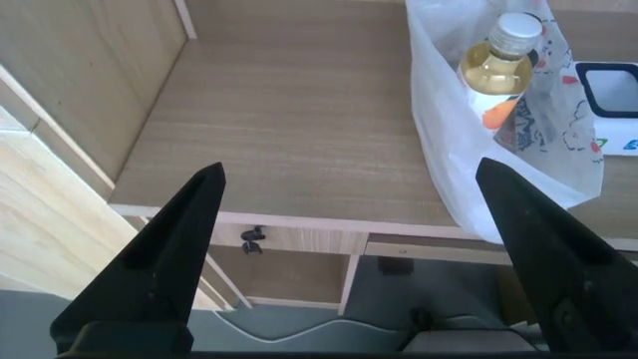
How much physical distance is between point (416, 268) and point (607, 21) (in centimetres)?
75.0

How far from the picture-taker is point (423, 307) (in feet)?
3.245

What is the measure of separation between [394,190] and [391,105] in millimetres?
146

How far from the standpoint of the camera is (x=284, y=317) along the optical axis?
0.978 metres

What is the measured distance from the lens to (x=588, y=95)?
1.317 feet

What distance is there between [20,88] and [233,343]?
2.763 feet

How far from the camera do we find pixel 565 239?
90mm

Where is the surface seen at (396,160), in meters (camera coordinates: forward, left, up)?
(0.422, -0.101, 0.034)

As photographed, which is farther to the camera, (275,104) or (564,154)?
(275,104)

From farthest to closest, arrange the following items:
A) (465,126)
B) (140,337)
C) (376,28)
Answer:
(376,28)
(465,126)
(140,337)

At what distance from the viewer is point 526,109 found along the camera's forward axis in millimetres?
422

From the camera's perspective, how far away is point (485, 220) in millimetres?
315

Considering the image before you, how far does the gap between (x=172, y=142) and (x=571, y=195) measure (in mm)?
434

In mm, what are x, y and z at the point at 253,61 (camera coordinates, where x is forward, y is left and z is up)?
(527, 98, 199)

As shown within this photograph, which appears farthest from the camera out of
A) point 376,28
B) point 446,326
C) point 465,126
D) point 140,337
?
point 446,326

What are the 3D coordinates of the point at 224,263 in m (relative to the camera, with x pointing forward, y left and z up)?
(0.701, 0.190, -0.159)

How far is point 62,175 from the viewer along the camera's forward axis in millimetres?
361

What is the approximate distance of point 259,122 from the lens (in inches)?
17.96

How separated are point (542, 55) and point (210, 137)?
1.425 ft

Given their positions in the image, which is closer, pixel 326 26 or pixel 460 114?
pixel 460 114

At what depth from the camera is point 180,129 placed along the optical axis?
449 mm

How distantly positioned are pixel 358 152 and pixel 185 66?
0.307 m

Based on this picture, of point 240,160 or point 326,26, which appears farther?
point 326,26
